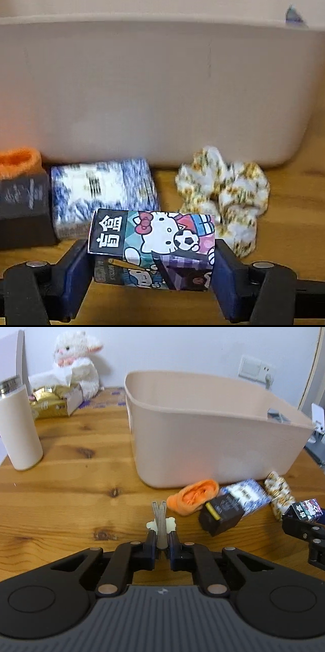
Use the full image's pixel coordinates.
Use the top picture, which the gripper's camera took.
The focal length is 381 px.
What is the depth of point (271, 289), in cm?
8.2
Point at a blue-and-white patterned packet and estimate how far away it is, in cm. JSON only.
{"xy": [103, 198], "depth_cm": 22.2}
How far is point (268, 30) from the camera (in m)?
0.186
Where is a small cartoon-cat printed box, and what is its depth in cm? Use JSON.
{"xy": [151, 249], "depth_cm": 12.9}
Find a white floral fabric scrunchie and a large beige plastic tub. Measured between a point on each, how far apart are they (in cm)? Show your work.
White floral fabric scrunchie: at (225, 196), depth ≈ 22.4 cm
Large beige plastic tub: at (123, 68), depth ≈ 20.4 cm
Offset in the image plane ≈ 9.3 cm
Depth offset = 22.4 − 20.4 = 2.0 cm
Total distance = √(offset in the image plane² + depth offset²) = √(9.3² + 2.0²) = 9.5 cm
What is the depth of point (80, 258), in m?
0.119
